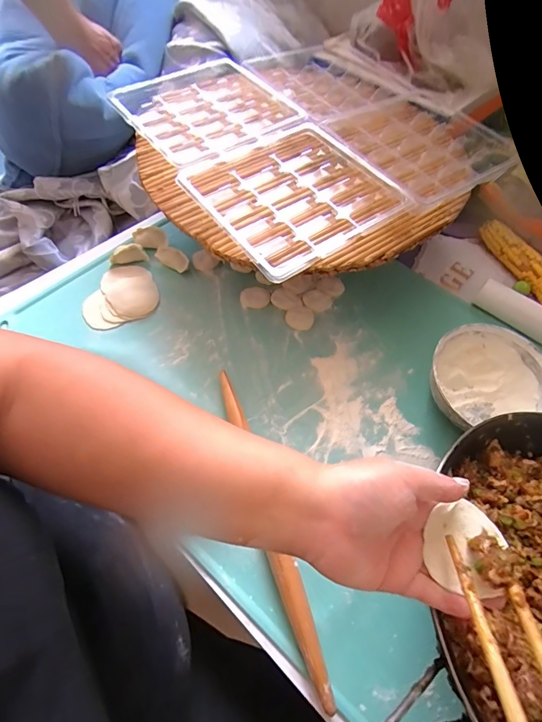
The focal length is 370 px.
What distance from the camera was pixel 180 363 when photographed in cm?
47.8

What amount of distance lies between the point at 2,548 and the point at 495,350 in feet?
1.696

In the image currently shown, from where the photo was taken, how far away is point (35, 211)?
0.651m

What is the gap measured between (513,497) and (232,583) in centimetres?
27.4

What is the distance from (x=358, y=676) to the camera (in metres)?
0.330

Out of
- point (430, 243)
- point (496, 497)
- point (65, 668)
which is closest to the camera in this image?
point (65, 668)

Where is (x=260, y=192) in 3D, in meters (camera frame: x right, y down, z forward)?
(-0.014, -0.214, 0.475)

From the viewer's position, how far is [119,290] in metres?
0.514

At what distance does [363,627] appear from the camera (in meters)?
0.349

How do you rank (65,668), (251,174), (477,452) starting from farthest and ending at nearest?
(251,174), (477,452), (65,668)

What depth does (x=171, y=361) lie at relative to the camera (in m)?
0.479

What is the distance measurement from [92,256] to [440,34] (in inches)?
27.37

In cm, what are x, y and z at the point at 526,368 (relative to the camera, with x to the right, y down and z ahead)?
(31.6, 0.9, 46.4)

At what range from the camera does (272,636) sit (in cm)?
34.1

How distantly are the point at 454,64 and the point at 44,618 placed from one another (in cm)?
85.7

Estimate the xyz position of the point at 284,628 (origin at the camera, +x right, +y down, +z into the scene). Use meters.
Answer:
(0.013, 0.245, 0.343)

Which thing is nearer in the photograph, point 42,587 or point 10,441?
point 42,587

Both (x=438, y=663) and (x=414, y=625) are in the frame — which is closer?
(x=438, y=663)

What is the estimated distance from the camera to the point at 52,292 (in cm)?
52.2

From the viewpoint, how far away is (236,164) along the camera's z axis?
19.23 inches

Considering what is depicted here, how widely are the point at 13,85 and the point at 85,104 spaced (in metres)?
0.128

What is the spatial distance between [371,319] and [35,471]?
439 millimetres

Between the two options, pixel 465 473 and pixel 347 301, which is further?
pixel 347 301
